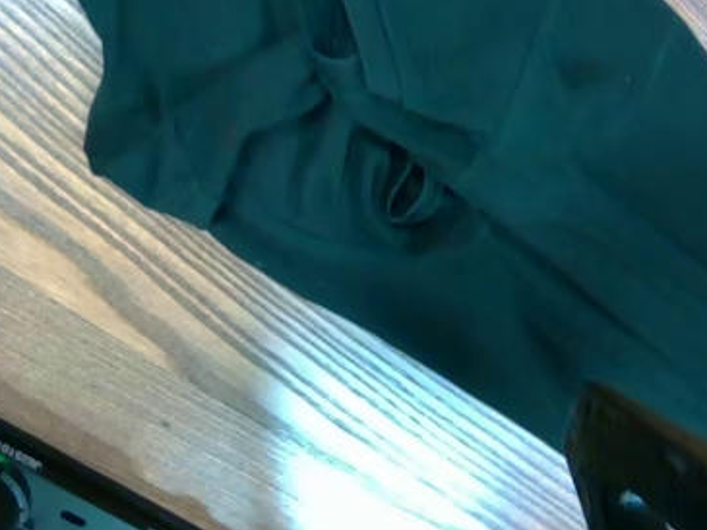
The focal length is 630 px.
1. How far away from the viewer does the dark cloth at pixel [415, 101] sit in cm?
27.0 centimetres
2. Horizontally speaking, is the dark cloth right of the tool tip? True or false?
true
